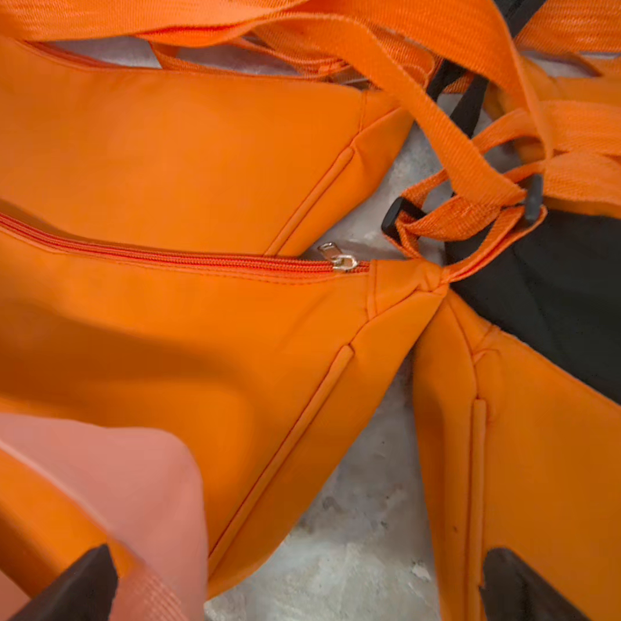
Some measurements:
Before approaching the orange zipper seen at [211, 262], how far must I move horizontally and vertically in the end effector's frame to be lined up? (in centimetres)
left 4.6 / up 3.9
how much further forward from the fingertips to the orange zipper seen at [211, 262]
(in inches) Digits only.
4.7
